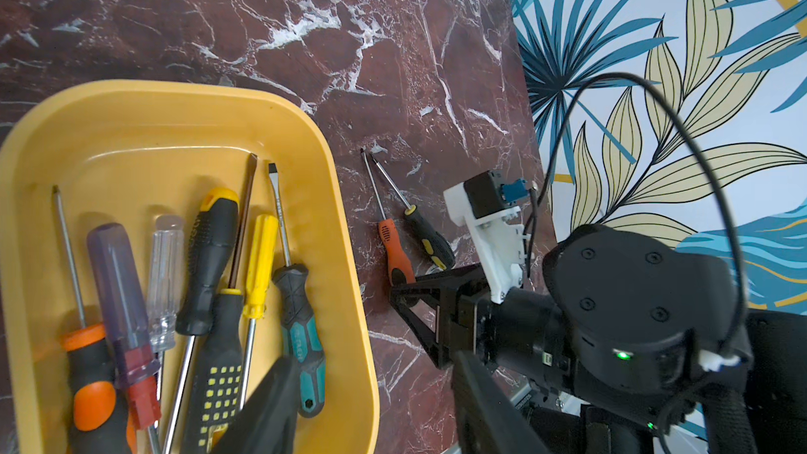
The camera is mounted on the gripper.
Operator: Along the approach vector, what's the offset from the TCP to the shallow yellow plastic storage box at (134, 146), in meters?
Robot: It's 0.134 m.
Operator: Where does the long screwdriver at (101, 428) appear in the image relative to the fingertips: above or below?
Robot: In the image, the long screwdriver at (101, 428) is below the fingertips.
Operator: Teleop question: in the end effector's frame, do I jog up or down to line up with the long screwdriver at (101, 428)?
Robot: Shift down.
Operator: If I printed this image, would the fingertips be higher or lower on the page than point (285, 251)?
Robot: The fingertips are lower in the image.
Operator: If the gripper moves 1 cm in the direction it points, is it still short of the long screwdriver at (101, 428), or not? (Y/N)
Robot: Y.
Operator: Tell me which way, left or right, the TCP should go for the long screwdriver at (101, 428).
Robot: For the long screwdriver at (101, 428), it's left.
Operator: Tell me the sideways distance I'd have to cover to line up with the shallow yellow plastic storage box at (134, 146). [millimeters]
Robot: Best guess: 152 mm to the left.
